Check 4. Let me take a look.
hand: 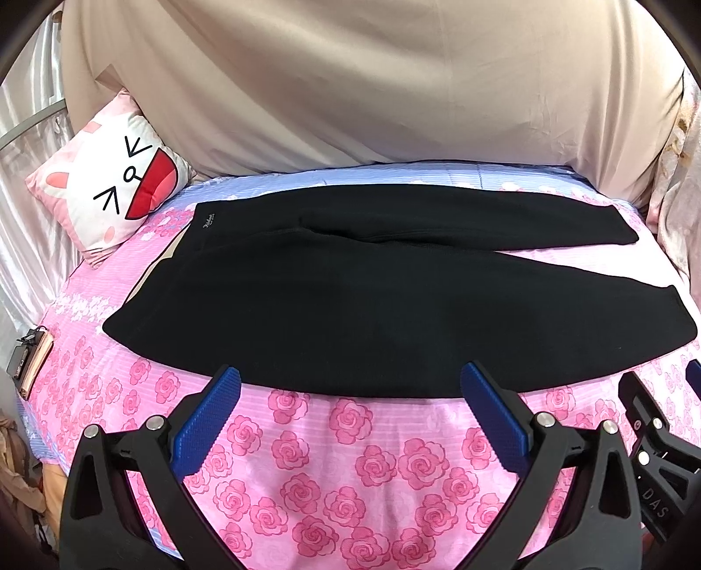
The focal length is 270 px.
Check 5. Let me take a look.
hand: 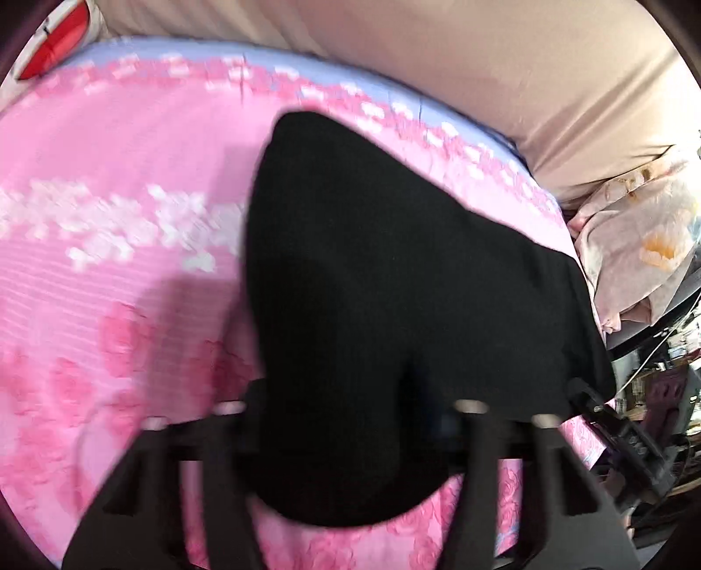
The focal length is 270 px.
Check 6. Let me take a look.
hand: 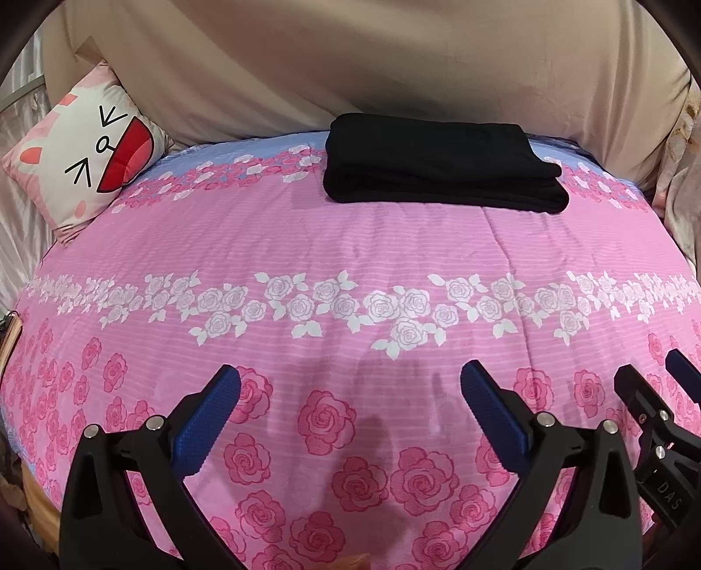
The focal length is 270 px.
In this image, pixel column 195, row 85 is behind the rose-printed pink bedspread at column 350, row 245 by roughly 10.3 cm.
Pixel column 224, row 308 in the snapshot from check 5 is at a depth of 13.4 cm.
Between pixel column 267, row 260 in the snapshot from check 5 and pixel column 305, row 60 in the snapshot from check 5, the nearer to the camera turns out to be pixel column 267, row 260 in the snapshot from check 5.
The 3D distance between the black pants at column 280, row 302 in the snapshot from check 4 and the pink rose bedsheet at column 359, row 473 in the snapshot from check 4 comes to 17.6 cm.
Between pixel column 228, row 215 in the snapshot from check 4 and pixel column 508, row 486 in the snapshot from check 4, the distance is 51.1 cm.
